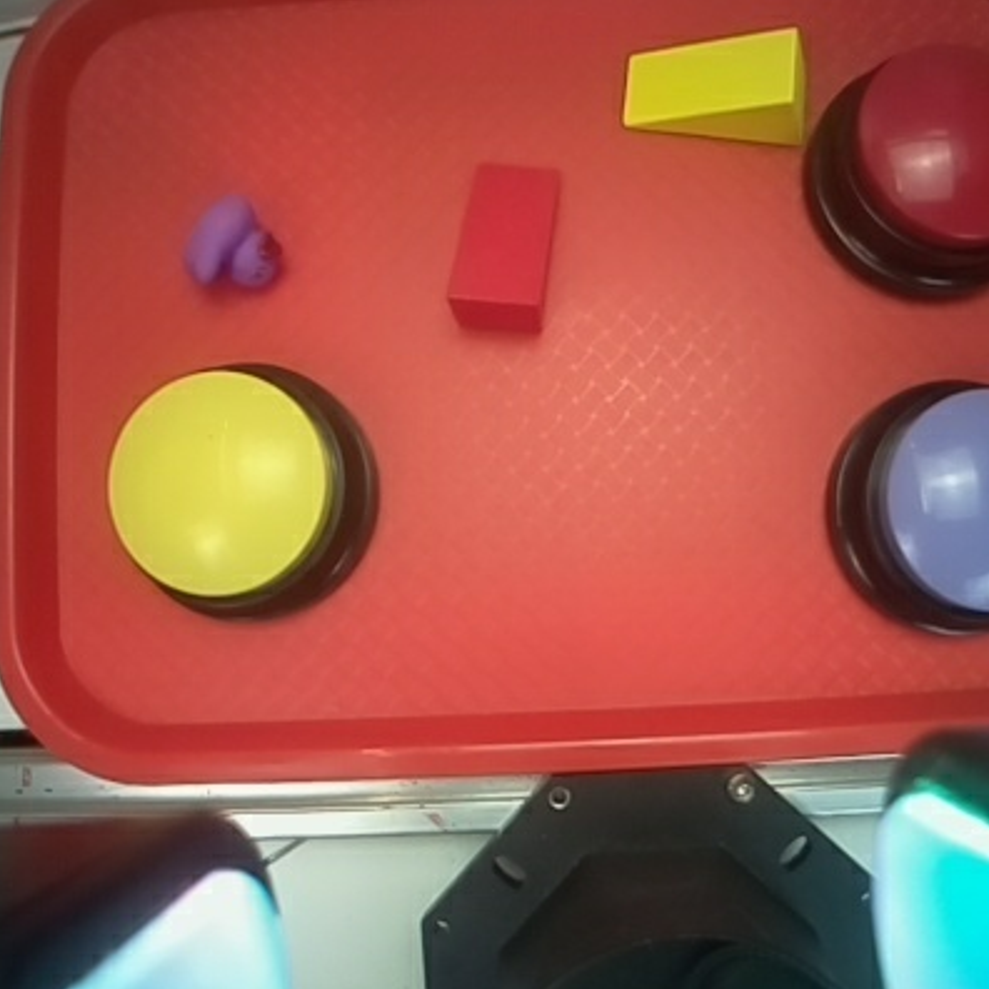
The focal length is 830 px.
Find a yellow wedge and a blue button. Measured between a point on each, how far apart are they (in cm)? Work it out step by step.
Yellow wedge: pixel (720, 86), depth ~ 28.2 cm
Blue button: pixel (977, 500), depth ~ 26.0 cm
Difference in the image plane ~ 16.7 cm
Depth difference = 28.2 - 26.0 = 2.2 cm
Total distance = sqrt(difference in the image plane**2 + depth difference**2) = sqrt(16.7**2 + 2.2**2) = 16.8 cm
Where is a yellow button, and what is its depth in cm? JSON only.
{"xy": [228, 490], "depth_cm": 26.4}
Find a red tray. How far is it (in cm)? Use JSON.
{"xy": [585, 680], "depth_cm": 29.2}
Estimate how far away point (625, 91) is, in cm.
29.9
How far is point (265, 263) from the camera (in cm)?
28.3
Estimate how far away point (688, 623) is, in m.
0.29
